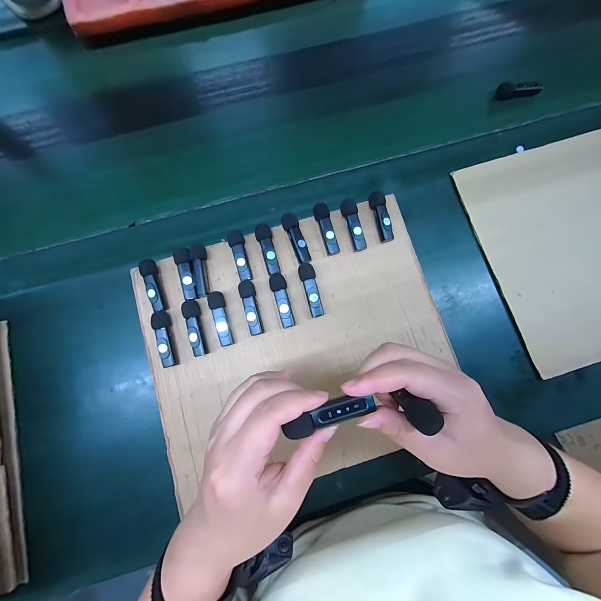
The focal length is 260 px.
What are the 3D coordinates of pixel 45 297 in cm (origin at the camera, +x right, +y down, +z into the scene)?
(-32.6, -0.4, 33.2)

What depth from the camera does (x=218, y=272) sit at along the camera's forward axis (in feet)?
1.060

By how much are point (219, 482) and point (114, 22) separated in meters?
0.642

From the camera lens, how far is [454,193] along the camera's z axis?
0.363m

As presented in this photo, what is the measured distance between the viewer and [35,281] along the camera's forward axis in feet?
1.116

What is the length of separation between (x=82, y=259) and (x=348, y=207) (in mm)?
363

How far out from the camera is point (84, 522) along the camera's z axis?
0.310 metres

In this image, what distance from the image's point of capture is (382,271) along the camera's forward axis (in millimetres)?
325

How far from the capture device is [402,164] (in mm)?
384

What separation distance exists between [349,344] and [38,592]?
43.7 centimetres

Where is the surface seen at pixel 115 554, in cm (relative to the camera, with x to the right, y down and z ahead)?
(-22.4, 30.7, 31.4)

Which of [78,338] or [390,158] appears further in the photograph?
[390,158]

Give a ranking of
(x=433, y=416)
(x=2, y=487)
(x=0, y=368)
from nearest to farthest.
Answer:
(x=433, y=416)
(x=2, y=487)
(x=0, y=368)

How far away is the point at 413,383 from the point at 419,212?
0.285 meters

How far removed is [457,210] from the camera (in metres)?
0.363

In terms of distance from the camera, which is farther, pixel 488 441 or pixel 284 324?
pixel 284 324

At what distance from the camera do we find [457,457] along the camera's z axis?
17.2 cm

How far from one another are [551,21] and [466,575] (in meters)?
1.038

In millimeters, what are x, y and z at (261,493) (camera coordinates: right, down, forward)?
(-23, 114, 153)

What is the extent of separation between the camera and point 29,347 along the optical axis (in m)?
0.329

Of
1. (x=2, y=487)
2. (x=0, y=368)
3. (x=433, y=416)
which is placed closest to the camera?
(x=433, y=416)

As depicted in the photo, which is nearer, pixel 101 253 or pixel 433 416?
pixel 433 416

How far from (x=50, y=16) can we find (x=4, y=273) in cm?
44.7
